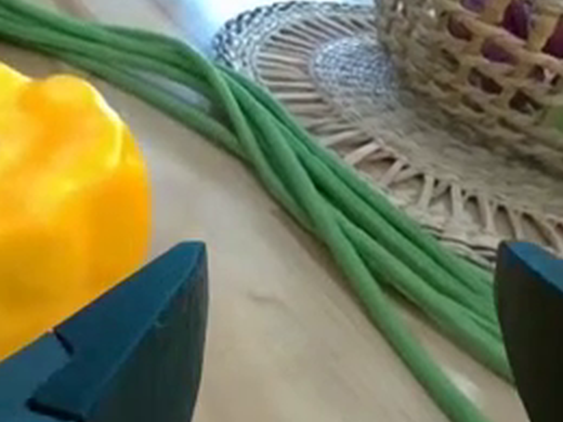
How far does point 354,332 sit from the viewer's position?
0.250 meters

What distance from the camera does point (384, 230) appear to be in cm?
28.6

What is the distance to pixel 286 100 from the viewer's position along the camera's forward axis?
39.2 cm

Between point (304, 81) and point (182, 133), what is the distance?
0.107 m

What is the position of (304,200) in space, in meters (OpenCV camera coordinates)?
(0.010, -0.005, 0.292)

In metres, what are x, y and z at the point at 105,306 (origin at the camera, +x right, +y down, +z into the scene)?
(-0.020, 0.011, 0.084)

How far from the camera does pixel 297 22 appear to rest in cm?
51.7

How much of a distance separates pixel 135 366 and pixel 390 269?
20.3 cm

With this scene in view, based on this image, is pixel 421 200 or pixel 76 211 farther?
pixel 421 200

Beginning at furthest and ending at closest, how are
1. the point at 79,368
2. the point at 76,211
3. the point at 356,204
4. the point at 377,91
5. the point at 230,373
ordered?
the point at 377,91, the point at 356,204, the point at 230,373, the point at 76,211, the point at 79,368

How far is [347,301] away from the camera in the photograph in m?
0.263

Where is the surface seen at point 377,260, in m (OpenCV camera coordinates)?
(0.037, 0.019, 0.270)

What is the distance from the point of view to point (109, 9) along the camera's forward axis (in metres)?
0.469

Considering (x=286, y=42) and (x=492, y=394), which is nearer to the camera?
(x=492, y=394)

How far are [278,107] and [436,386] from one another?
16.5cm

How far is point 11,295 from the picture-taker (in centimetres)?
15.5

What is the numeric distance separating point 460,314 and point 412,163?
118mm

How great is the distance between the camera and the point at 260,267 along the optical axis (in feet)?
0.880

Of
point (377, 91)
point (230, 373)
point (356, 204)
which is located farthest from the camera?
point (377, 91)

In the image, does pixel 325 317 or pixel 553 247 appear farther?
pixel 553 247

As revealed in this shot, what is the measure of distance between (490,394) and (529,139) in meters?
0.159

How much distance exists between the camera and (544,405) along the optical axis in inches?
3.79

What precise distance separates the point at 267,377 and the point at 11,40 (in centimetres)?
25.4
